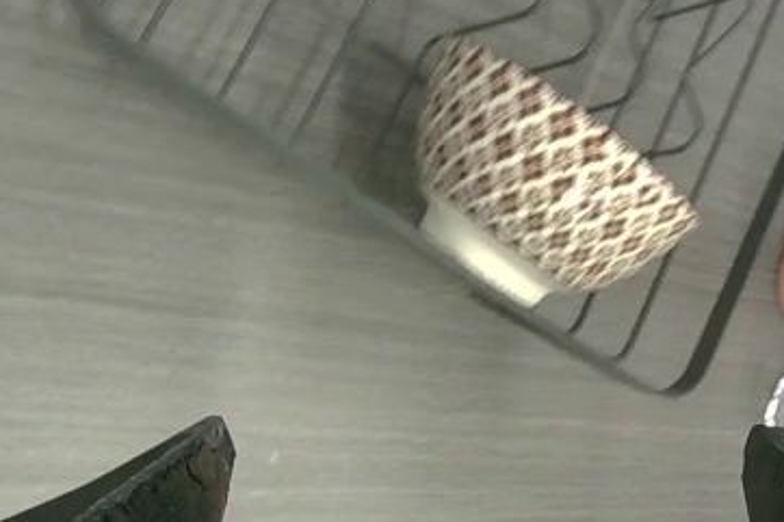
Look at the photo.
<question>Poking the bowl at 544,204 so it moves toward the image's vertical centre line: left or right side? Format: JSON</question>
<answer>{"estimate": "right"}</answer>
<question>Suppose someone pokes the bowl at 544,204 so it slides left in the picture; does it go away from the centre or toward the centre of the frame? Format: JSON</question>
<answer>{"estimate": "toward the centre"}</answer>
